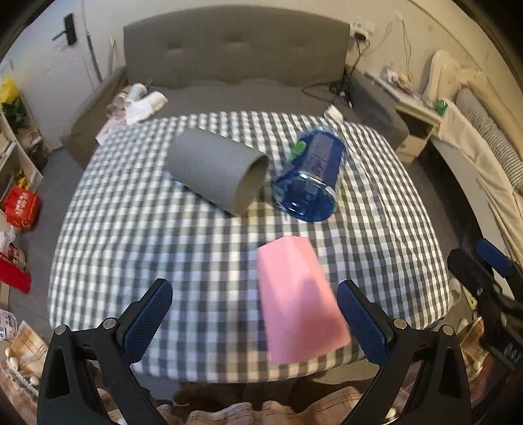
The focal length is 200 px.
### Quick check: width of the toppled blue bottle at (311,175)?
approximately 54 millimeters

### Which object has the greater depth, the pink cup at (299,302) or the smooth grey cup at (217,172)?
the smooth grey cup

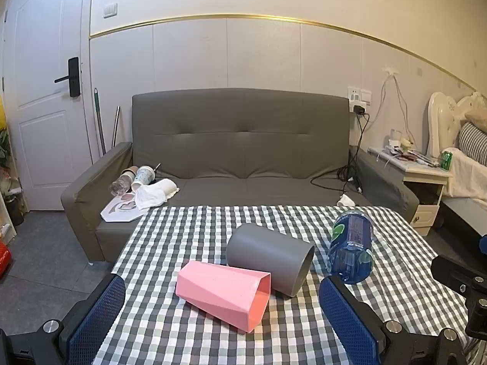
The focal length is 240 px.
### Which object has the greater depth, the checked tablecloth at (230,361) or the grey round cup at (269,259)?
the grey round cup

